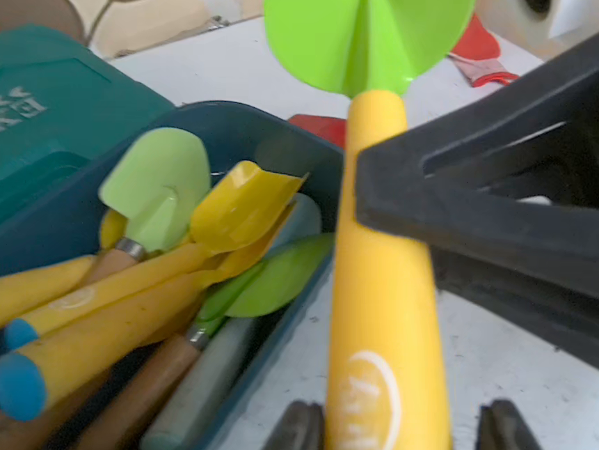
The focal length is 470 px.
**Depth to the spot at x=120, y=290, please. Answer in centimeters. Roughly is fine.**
approx. 27 cm

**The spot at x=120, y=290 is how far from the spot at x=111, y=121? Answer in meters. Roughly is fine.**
approx. 0.15 m

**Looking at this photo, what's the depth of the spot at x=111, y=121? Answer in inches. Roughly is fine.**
approx. 15 in

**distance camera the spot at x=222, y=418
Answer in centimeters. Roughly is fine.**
approx. 24 cm

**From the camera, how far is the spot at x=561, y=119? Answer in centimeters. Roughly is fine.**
approx. 10 cm

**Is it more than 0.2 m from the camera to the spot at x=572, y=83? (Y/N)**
N

